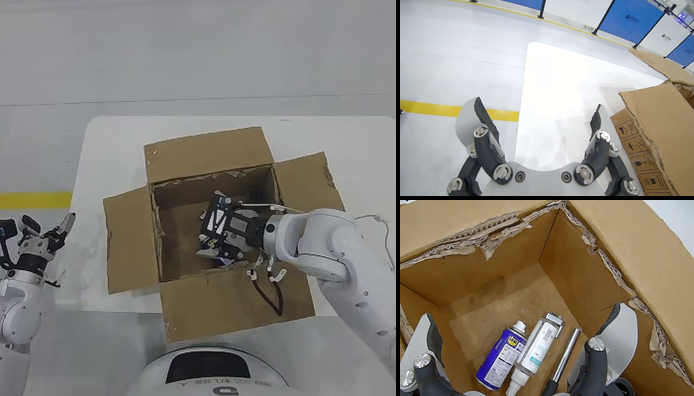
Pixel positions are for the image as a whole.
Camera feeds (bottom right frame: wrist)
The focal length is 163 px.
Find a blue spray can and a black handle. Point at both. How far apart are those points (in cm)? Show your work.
Blue spray can: at (502, 358), depth ≈ 25.0 cm
Black handle: at (566, 354), depth ≈ 29.1 cm
Offset across the image ≈ 11.1 cm
Depth offset = 29.1 - 25.0 = 4.1 cm
Distance = √(offset across the image² + depth offset²) = √(11.1² + 4.1²) = 11.8 cm
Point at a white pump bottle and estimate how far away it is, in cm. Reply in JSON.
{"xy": [533, 351], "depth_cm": 26.2}
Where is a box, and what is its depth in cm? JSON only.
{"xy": [573, 260], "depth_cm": 24.8}
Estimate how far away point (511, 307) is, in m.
0.32
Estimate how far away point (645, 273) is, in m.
0.18
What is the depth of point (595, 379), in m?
0.07
